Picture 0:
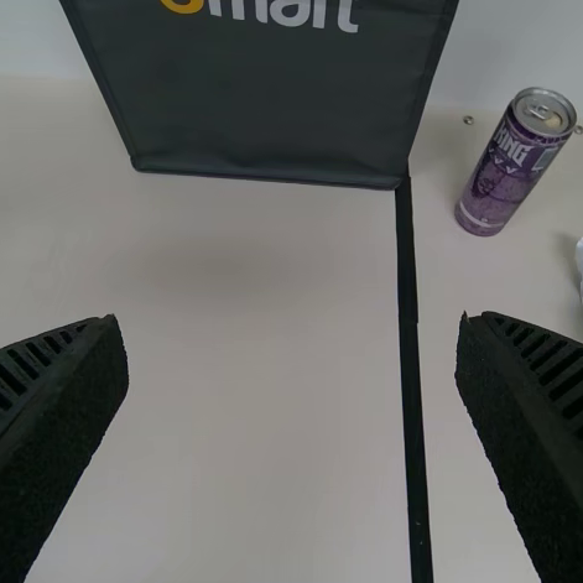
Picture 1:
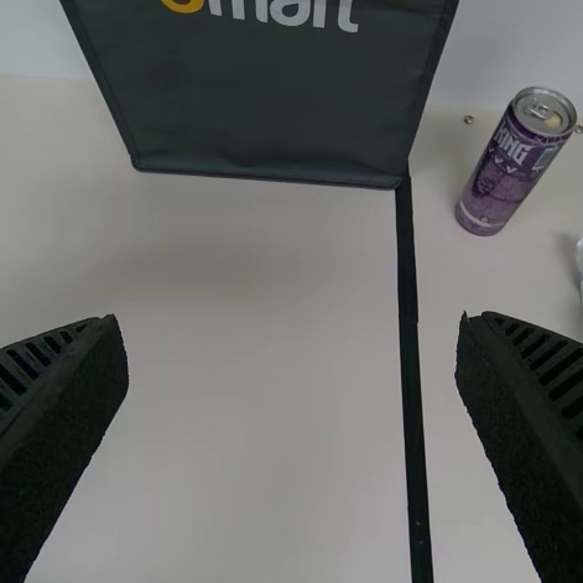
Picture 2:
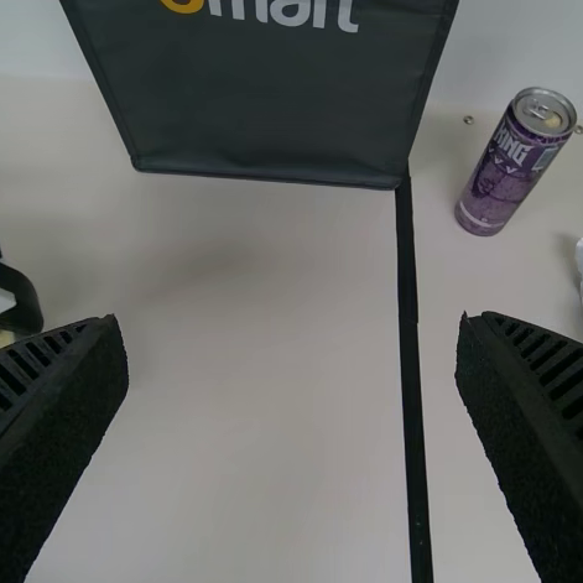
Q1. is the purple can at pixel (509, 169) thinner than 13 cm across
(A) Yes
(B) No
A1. (A) Yes

